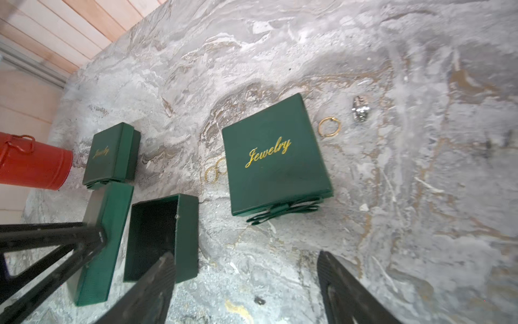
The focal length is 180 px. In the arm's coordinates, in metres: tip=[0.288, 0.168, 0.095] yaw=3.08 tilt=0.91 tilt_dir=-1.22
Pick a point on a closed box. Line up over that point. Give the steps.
Closed box: pixel (275, 157)
Spot straight below the gripper: (292, 249)
Offset right in the image: about 0.001 m
Offset up in the image: about 0.072 m
Image right, in the arm's axes = (cos(yaw), sin(yaw)) = (cos(3.08), sin(3.08)) = (-0.998, 0.062)
Image up, in the arm's axes = (-sin(yaw), cos(yaw)) = (-0.062, -0.998)
Move = offset right * image right + offset up * image up = 0.001 * (-0.998, 0.062) + 0.072 * (-0.062, -0.998) = (-0.005, -0.072) m
New position = tip + move = (0.288, 0.168) + (-0.005, -0.072) = (0.283, 0.096) m
Length of the move = sqrt((-0.005)^2 + (-0.072)^2) = 0.072 m
Lined up to begin with (within 0.02 m)? 0.072 >= 0.02, so no
